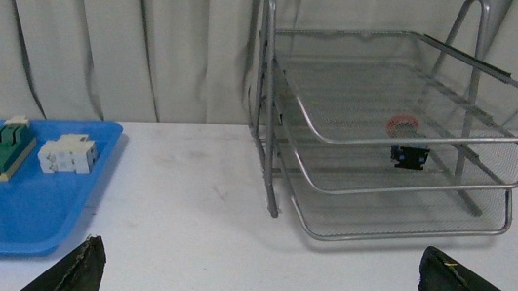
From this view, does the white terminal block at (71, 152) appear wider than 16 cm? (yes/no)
No
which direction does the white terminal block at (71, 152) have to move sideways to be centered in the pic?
Right
